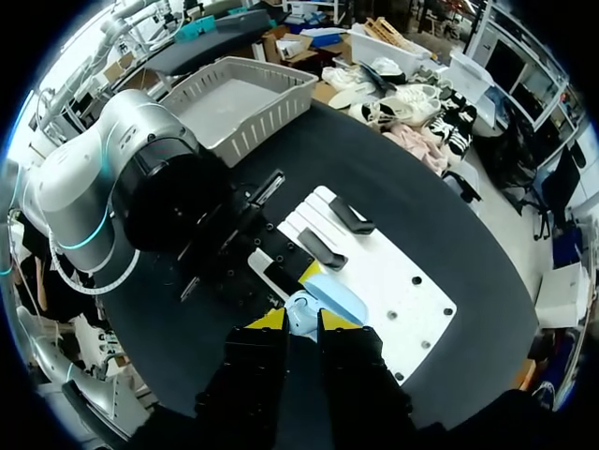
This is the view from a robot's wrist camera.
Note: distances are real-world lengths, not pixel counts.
A straight line from the spot at pixel (324, 130) to the spot at pixel (263, 150) would be 12.1 centimetres long.
The range from the camera to the lid seen at (339, 300) is 11.2 centimetres.
A string stretched from the earbud seen at (299, 309) to the lid seen at (339, 300) would measure 2.4 centimetres.
Measured point to point, the spot at pixel (255, 112) and the spot at pixel (298, 271) are 25.5 centimetres apart.
Of the pair the earbud seen at (299, 309) and the spot at pixel (429, 313), the one farther out is the spot at pixel (429, 313).
